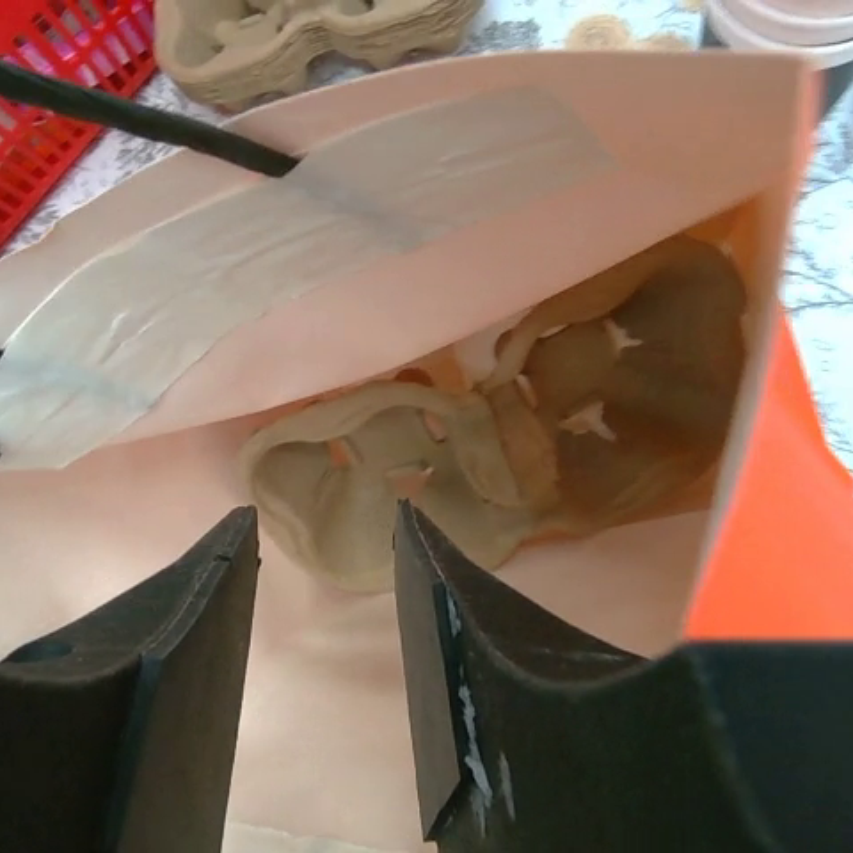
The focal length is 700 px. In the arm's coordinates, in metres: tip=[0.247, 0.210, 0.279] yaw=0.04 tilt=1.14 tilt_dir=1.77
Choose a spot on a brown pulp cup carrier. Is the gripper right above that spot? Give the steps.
Brown pulp cup carrier: at (207, 45)
Going straight down, the gripper lands at: (477, 575)
Error right in the picture ~ -0.161 m
Error up in the picture ~ 0.357 m
Picture right, in the arm's axes = (cos(yaw), sin(yaw)) = (cos(0.04), sin(0.04)) = (0.999, 0.040)
Picture up, in the arm's axes = (-sin(yaw), cos(yaw)) = (-0.040, 0.999)
Move = error right * picture right + error up * picture up = -0.161 * (0.999, 0.040) + 0.357 * (-0.040, 0.999) = (-0.175, 0.350) m
Goal = tip + move = (0.247, 0.210) + (-0.175, 0.350) = (0.072, 0.560) m
Distance to move = sqrt((-0.175)**2 + 0.350**2) = 0.391 m
Lined up (within 0.02 m)? 0.391 >= 0.02, so no
